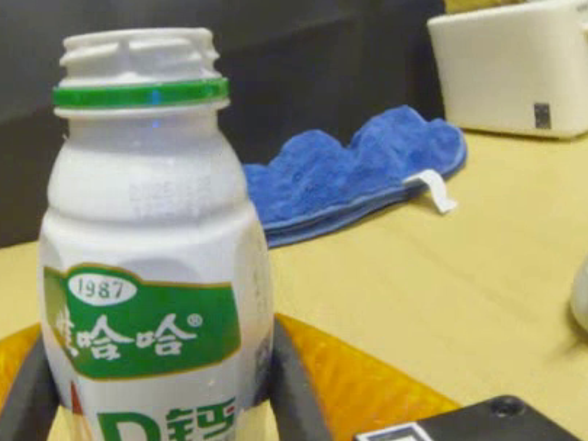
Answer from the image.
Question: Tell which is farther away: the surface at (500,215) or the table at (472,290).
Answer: the surface at (500,215)

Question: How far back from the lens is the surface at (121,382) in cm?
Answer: 9.4 cm

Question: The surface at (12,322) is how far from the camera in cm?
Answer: 36.2 cm

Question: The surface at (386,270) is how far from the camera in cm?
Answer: 35.6 cm

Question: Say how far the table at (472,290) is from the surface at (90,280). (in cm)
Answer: 27.6 cm

